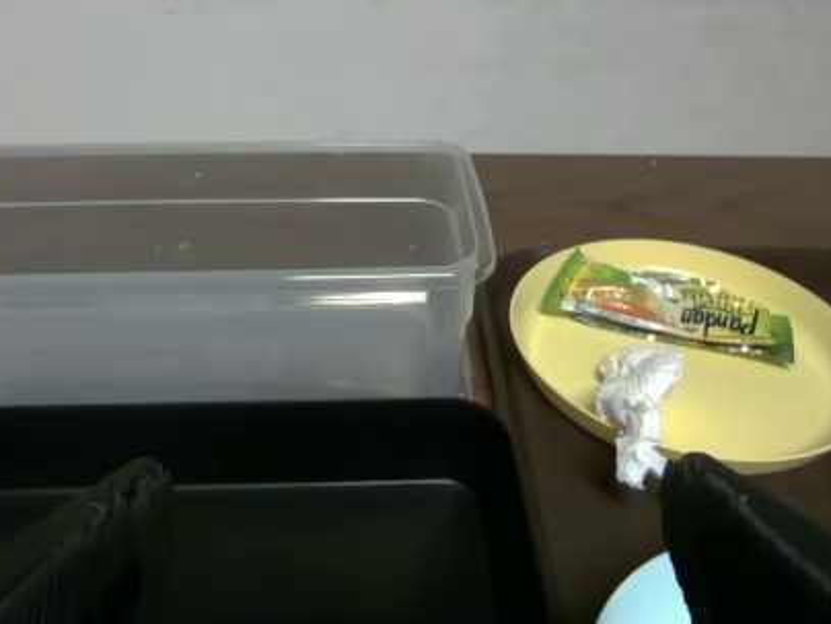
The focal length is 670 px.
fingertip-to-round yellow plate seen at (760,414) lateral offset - 17 cm to the right
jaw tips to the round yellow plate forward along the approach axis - 19 cm
